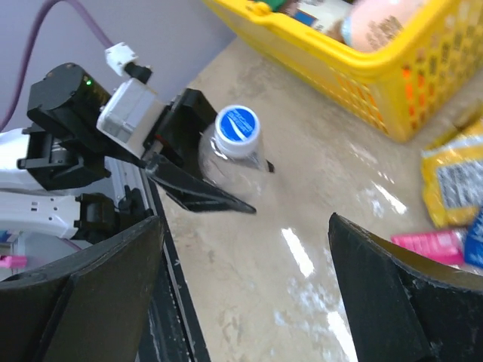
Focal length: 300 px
If a hand at the photo's centre reaches for the yellow basket at x=395, y=86, does it go left or right?
Right
If this photo were rotated a quarter turn clockwise, which part would the pink packet at x=441, y=246 end up in, bottom or top?
Bottom
To tap the pink packet at x=441, y=246 on the edge farthest from the gripper, which edge should the gripper aim for, left or right as seen by the camera?
Right
The yellow basket at x=395, y=86 never gets reached by a sideways scan starting at the image centre if the scan goes which way, right or left?
Left
